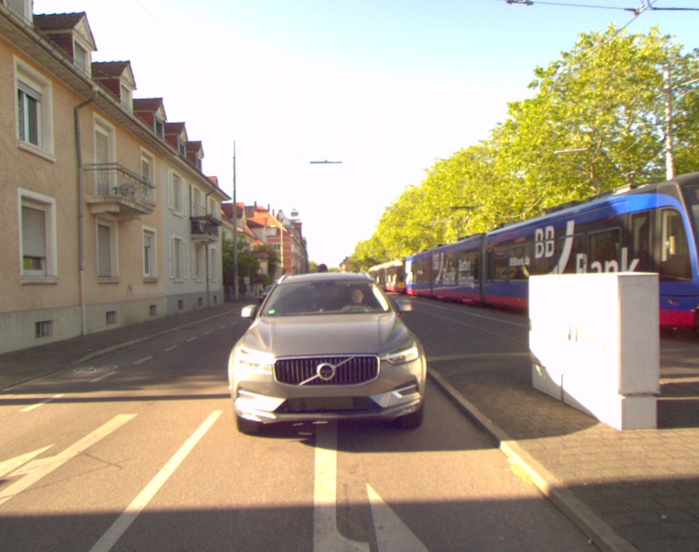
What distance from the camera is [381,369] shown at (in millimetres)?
4695

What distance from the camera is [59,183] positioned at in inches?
548

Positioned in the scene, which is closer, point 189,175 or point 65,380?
point 65,380

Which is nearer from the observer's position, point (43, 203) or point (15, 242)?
point (15, 242)

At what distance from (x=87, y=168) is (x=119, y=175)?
258cm

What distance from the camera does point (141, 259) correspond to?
2005cm

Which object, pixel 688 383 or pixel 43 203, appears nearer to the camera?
pixel 688 383

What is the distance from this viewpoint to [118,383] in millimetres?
8994

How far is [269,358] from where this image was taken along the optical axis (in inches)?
175

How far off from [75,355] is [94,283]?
4591 millimetres

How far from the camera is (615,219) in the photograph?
12.5 m

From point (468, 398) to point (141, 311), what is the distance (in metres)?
16.2

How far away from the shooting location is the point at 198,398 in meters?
7.61

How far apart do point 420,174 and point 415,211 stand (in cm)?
668

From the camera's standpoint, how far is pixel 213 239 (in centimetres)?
2873

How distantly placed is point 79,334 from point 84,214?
3.59m

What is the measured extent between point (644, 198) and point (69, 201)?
47.2 ft

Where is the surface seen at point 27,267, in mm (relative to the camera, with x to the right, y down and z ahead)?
(-8275, -205, 13011)

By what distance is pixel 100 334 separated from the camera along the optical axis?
1606 centimetres

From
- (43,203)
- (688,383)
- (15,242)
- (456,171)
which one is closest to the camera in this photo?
(688,383)

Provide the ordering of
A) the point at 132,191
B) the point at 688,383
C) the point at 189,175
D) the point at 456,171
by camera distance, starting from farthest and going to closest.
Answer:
the point at 456,171 → the point at 189,175 → the point at 132,191 → the point at 688,383

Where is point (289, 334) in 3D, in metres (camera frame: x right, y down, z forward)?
(-0.66, 0.62, 5.53)

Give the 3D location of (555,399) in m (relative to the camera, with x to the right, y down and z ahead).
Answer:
(2.36, 1.44, 6.15)
